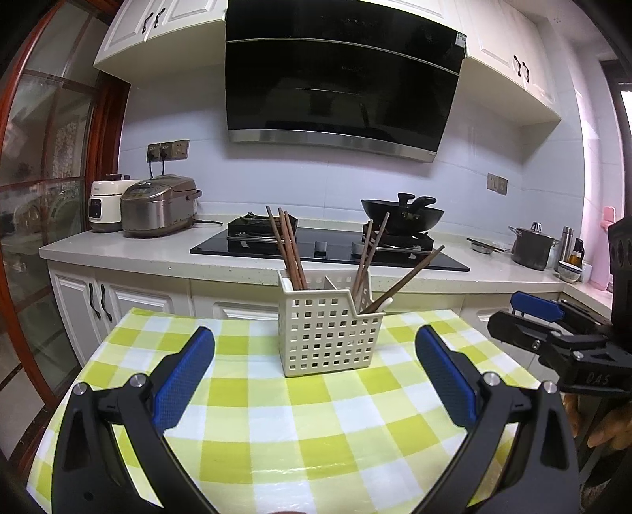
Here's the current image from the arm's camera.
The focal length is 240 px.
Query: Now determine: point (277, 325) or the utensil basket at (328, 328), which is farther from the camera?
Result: point (277, 325)
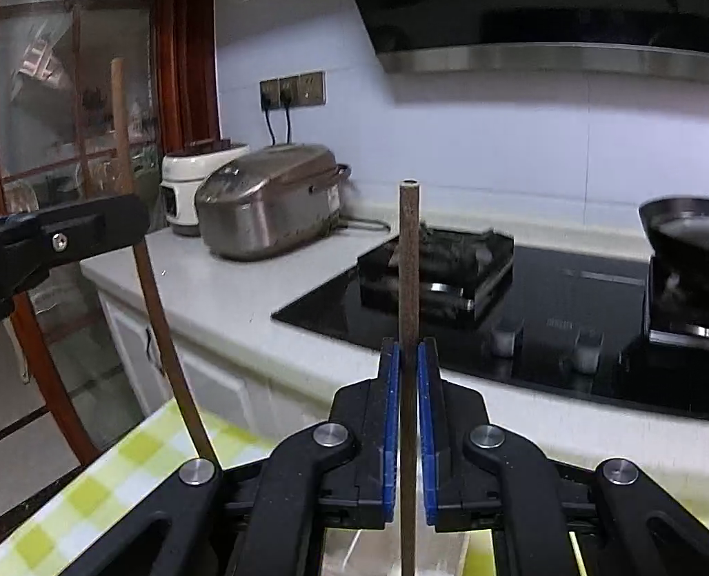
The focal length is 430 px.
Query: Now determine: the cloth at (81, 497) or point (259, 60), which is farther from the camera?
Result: point (259, 60)
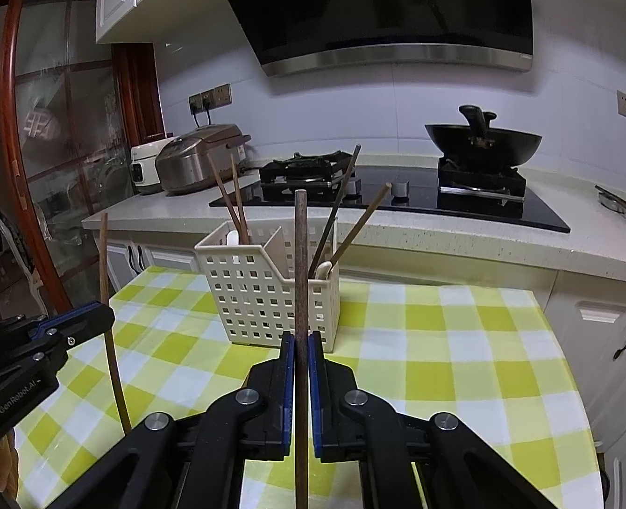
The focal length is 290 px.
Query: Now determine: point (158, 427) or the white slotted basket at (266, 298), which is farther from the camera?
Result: white slotted basket at (266, 298)
